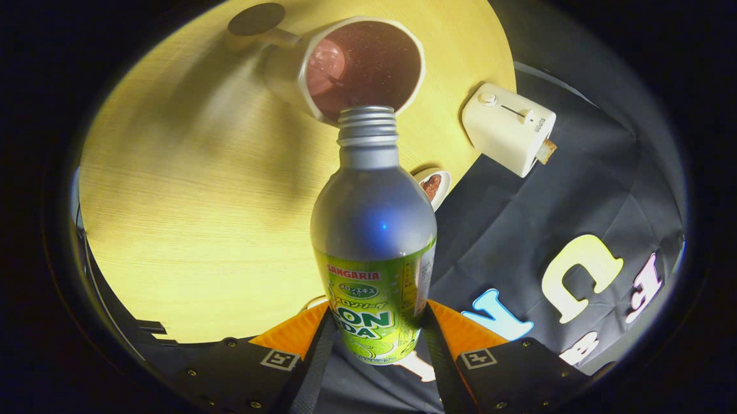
**Question:** what is the distance from camera to the little white dish @ (x=444, y=183) minus the distance to the cream toaster @ (x=508, y=128)
I need it in cm.
**Answer:** 22.4 centimeters

**Question:** What's the distance from my viewpoint to the bottle @ (x=374, y=237) (cm)?
**Answer:** 8.1 centimeters

**Question:** Range to the point at (x=401, y=345) (cm)?
**Answer:** 11.3 centimeters

